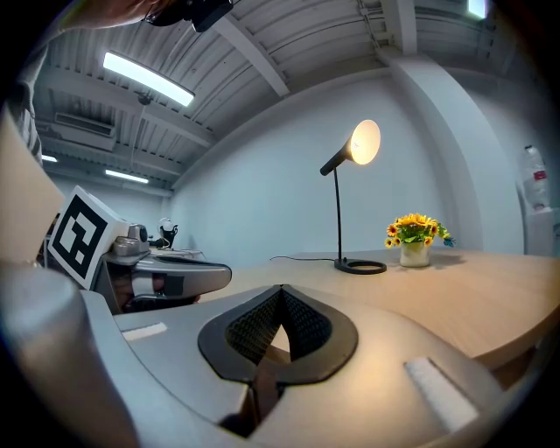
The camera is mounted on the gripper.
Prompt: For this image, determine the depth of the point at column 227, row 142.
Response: 2.064 m

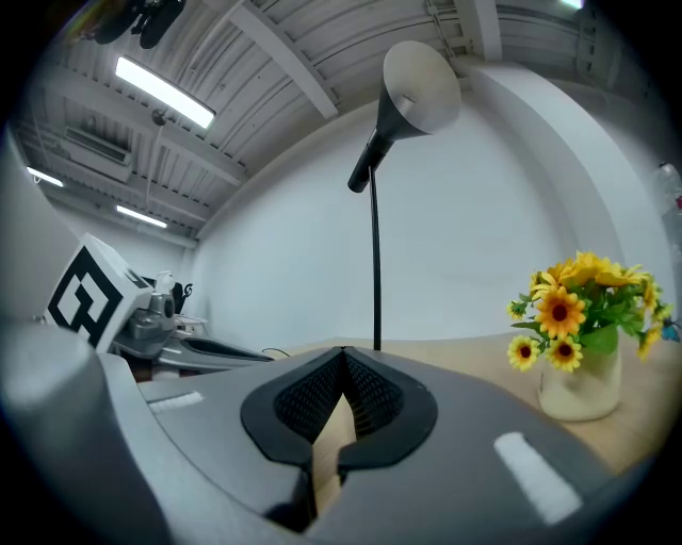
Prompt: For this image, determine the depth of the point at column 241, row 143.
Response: 1.741 m

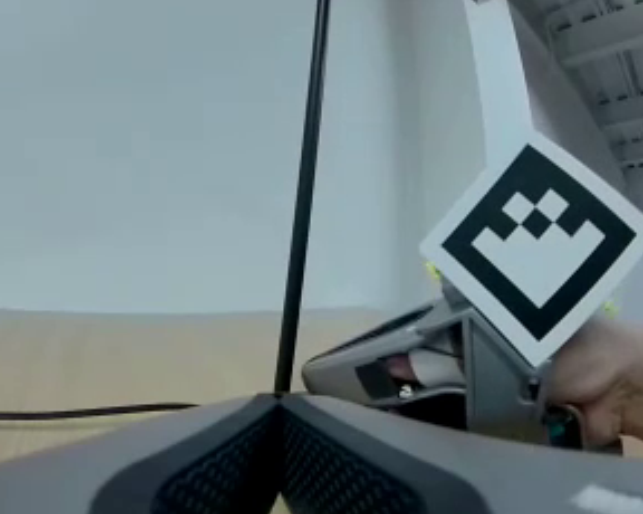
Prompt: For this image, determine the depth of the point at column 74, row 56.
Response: 0.510 m

